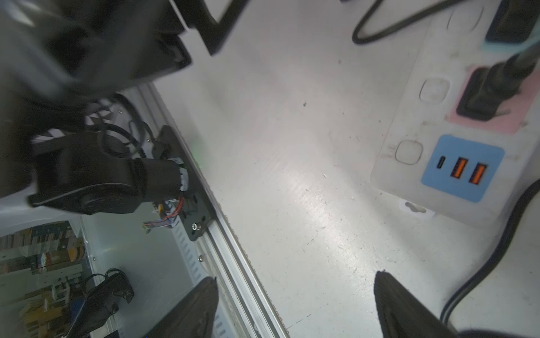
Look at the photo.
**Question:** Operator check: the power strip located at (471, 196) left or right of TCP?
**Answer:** right

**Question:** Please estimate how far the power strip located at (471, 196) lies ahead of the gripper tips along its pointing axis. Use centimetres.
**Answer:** 4

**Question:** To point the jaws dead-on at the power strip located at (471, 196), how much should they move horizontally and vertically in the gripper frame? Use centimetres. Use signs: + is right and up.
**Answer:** 12, 2

